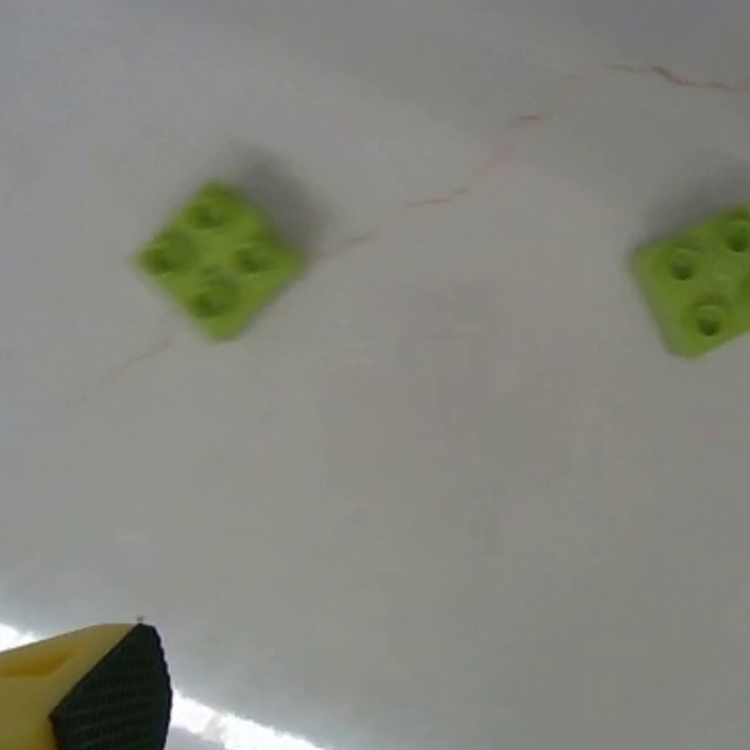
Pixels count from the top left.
Q: After the wrist spins the camera half a turn around its viewing axis, where would the small square lime lego brick near (709, 279) be relative to the long lime green brick near (219, 258): left or right?
A: left
Q: If the arm slides the long lime green brick near (219, 258) to the right in the image, does that move it away from or toward the small square lime lego brick near (709, 279)?
A: toward
